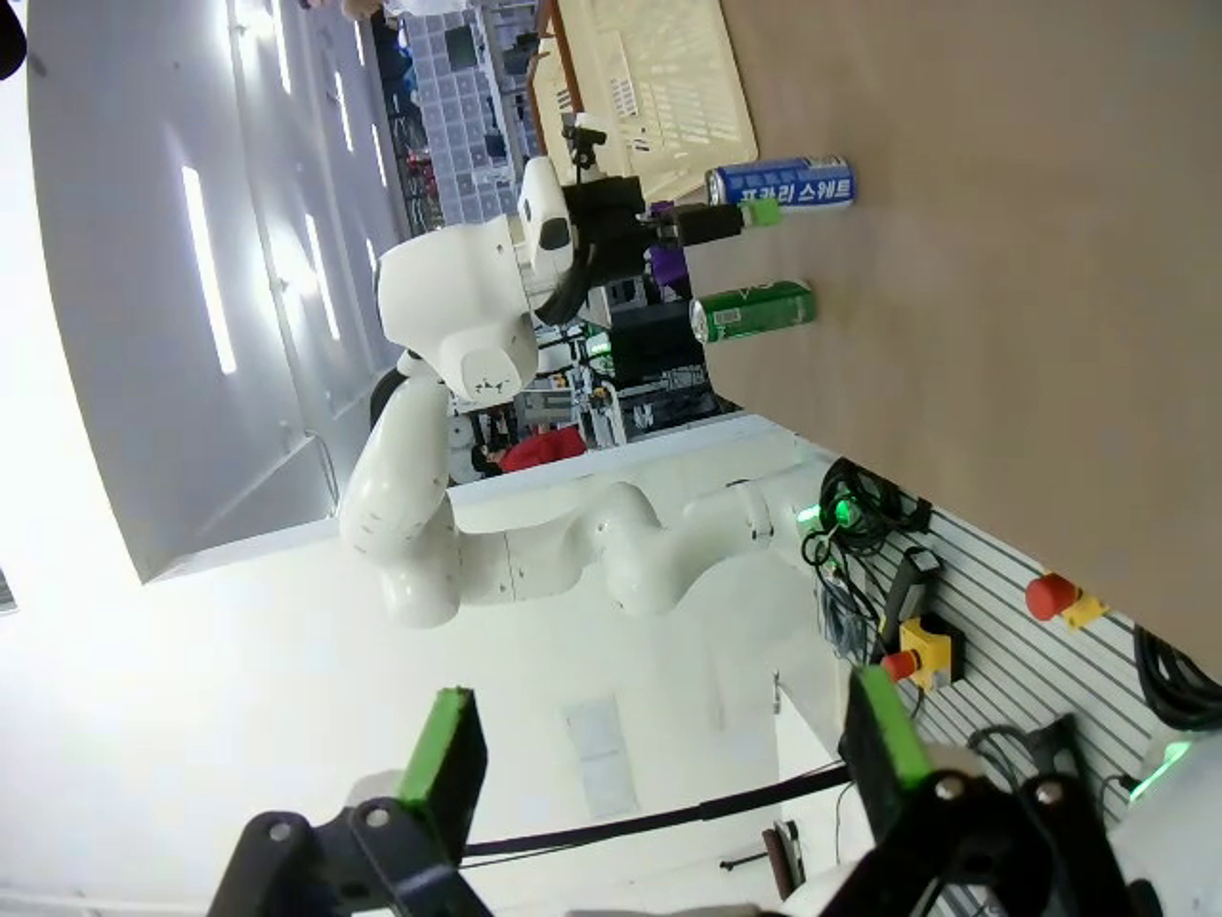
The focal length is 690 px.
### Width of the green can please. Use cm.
approx. 5.2 centimeters

